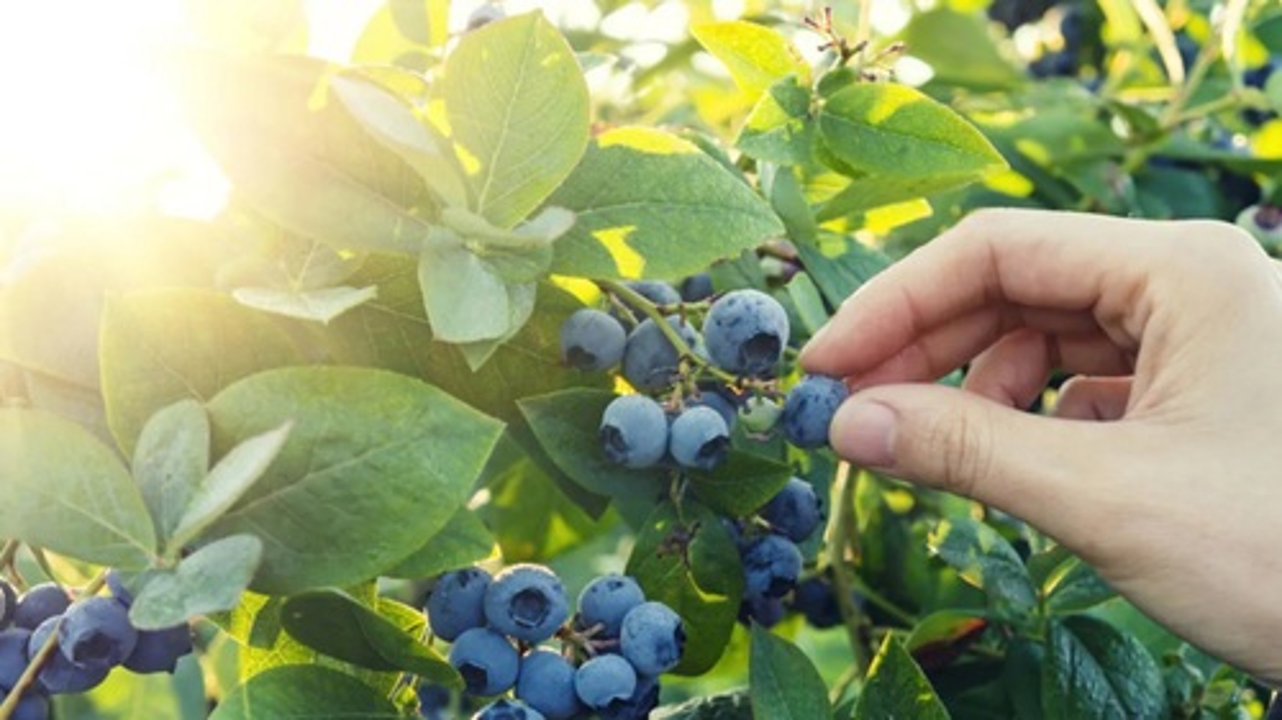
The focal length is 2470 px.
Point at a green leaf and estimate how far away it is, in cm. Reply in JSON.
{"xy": [349, 470], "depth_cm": 38.2}
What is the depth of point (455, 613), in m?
0.43
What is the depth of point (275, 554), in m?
0.39
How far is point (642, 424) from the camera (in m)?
0.43
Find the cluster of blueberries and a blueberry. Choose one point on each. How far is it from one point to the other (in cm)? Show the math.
Cluster of blueberries: pixel (706, 408), depth ~ 43.5 cm
Blueberry: pixel (747, 331), depth ~ 43.6 cm
Gap in the image plane ~ 1.5 cm
Depth gap = 43.6 - 43.5 = 0.1 cm
Straight-line distance = sqrt(gap in the image plane**2 + depth gap**2) = sqrt(1.5**2 + 0.1**2) = 1.5 cm
